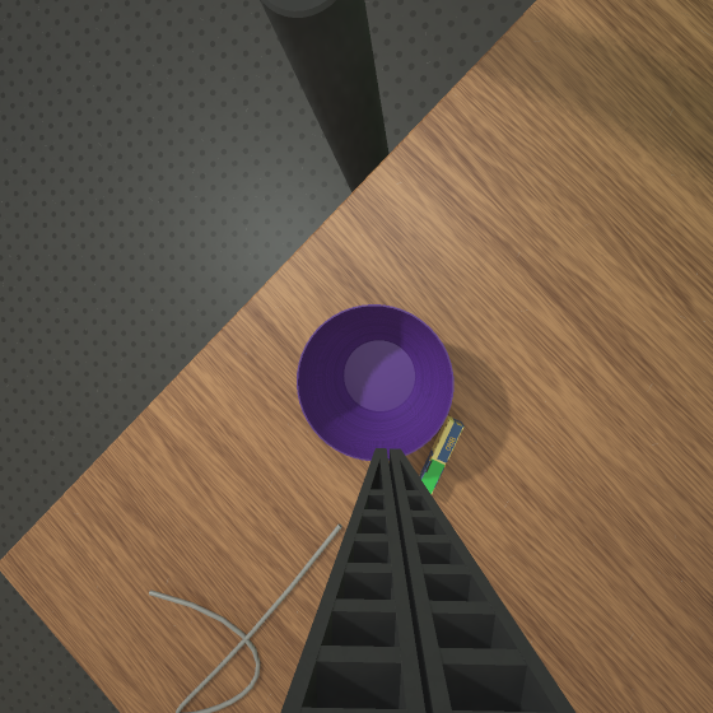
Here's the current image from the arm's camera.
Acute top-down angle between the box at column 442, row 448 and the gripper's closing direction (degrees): 68 deg
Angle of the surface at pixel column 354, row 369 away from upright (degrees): 90 deg
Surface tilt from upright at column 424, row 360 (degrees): 34 deg
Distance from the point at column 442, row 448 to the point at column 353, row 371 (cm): 10.1 cm
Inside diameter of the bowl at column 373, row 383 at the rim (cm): 11.8 cm
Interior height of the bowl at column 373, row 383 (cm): 5.1 cm
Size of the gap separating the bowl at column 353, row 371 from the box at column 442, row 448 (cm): 2.3 cm
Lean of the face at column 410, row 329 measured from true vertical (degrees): 28 deg
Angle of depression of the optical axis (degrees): 81 deg
